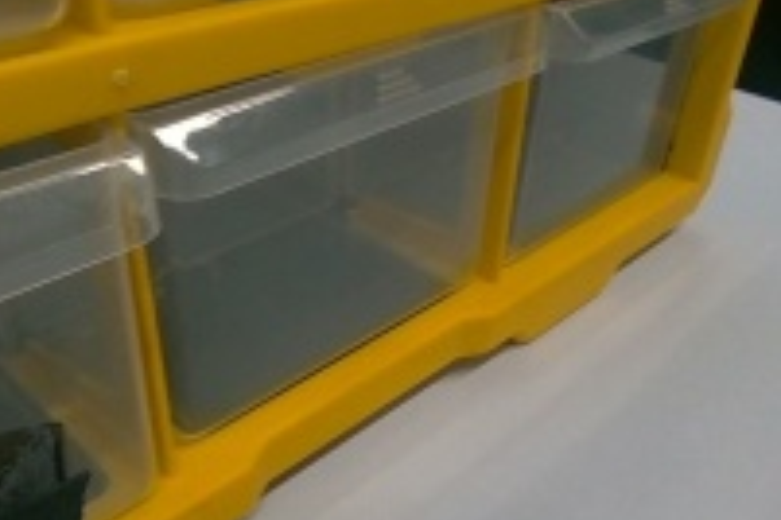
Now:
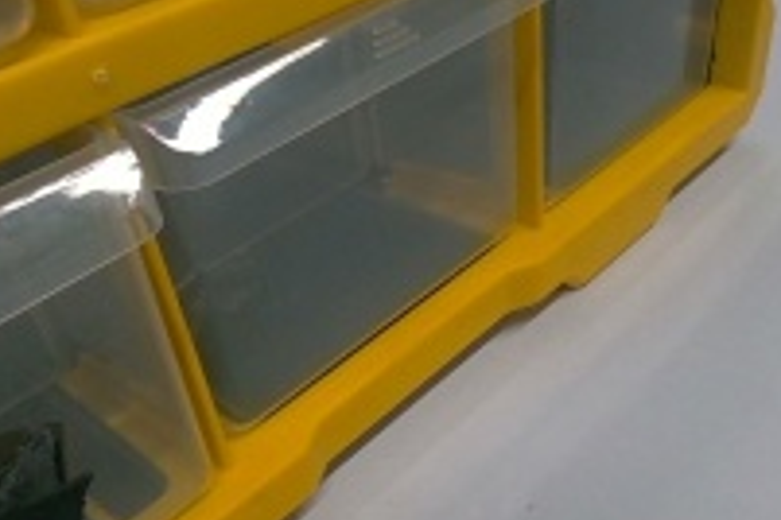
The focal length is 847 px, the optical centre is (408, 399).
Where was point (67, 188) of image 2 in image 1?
[73, 181]
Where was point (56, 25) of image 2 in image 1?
[87, 20]
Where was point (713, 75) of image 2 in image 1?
[669, 163]
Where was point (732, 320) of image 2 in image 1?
[664, 394]
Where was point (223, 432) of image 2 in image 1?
[172, 439]
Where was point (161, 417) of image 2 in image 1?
[117, 416]
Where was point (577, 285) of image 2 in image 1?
[522, 341]
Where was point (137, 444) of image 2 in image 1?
[89, 440]
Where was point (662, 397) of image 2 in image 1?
[593, 459]
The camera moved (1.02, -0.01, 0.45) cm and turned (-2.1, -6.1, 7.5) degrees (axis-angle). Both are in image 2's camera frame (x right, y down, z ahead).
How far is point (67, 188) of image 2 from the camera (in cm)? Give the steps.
Match in image 1: (73, 181)
Lens distortion: small
With the camera's turn undone = (73, 181) rotated by (2.1, 6.1, -7.5) degrees = (144, 195)
Shift in x = 144 - 67 = 77 px
Pixels from centre = 144 - 408 = -264 px
Depth = (focal length * move right - pixels from centre * move ahead) / shift = (847 * 1.02 - (-264) * 0.45) / 77 = (863.94 - (-118.8)) / 77 = 982.74 / 77 = 12.8 cm
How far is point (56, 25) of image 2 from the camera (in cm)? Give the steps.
Match in image 1: (87, 20)
Lens distortion: small
With the camera's turn undone = (87, 20) rotated by (2.1, 6.1, -7.5) degrees = (135, 36)
Shift in x = 135 - 56 = 79 px
Pixels from centre = 135 - 408 = -273 px
Depth = (focal length * move right - pixels from centre * move ahead) / shift = (847 * 1.02 - (-273) * 0.45) / 79 = (863.94 - (-122.85)) / 79 = 986.79 / 79 = 12.5 cm
